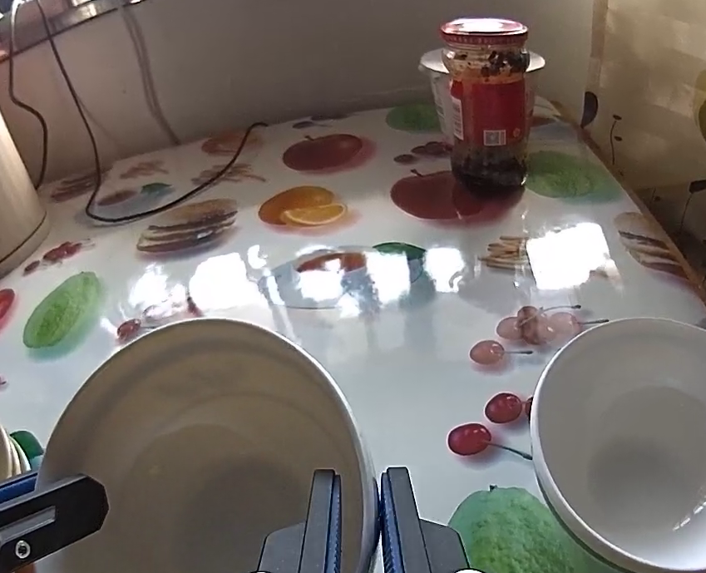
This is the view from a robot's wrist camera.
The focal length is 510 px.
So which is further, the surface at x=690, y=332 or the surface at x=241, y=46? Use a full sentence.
Of the pair the surface at x=690, y=332 and the surface at x=241, y=46, the one farther out is the surface at x=241, y=46.
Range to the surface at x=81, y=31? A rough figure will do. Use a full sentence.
In this image, the depth of the surface at x=81, y=31 is roughly 21 inches.
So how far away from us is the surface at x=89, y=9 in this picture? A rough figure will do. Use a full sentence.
Along the camera's viewing axis, the surface at x=89, y=9 is 20 inches out.
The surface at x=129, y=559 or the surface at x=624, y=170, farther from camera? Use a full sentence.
Of the surface at x=129, y=559 and the surface at x=624, y=170, the one farther from the camera is the surface at x=624, y=170.
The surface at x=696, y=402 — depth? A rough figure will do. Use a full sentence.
Relative to the camera, the surface at x=696, y=402 sits at a depth of 7 inches.
